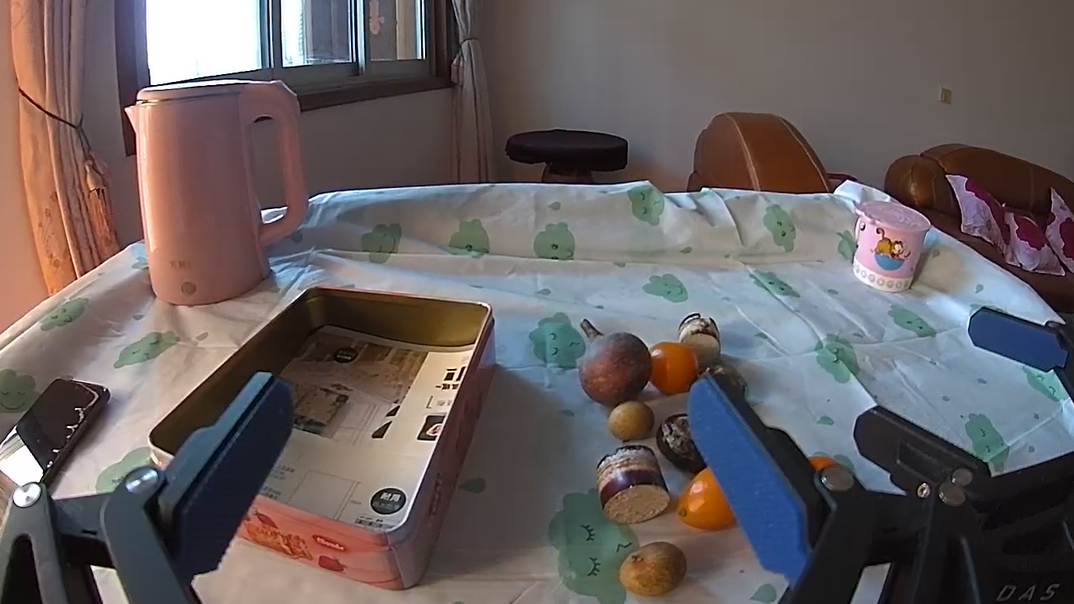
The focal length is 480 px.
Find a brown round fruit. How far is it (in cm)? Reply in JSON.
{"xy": [614, 367], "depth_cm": 27.6}
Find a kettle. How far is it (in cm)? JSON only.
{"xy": [210, 207], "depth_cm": 40.8}
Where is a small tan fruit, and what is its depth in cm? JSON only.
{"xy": [653, 568], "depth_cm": 15.8}
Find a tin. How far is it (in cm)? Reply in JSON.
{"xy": [425, 520], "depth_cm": 18.3}
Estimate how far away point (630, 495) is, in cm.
19.6
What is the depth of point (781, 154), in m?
1.287
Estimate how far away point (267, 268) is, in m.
0.486
